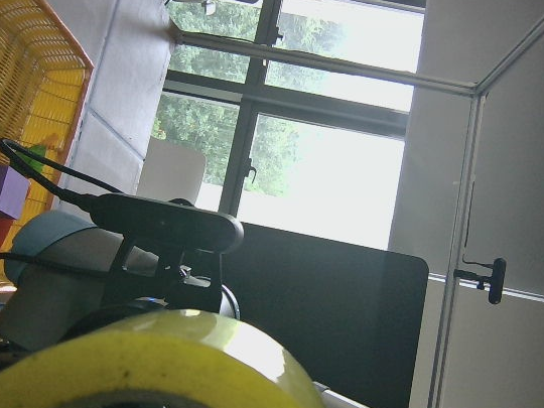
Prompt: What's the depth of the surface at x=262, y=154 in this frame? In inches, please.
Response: 109.7 inches

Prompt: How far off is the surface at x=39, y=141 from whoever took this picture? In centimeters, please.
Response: 76.8 centimeters

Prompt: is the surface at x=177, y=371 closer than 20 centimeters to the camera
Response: Yes

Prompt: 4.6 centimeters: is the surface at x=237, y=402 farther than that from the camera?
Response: Yes

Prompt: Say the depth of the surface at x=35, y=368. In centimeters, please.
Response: 10.5 centimeters

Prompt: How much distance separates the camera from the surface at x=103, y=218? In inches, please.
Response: 11.7 inches

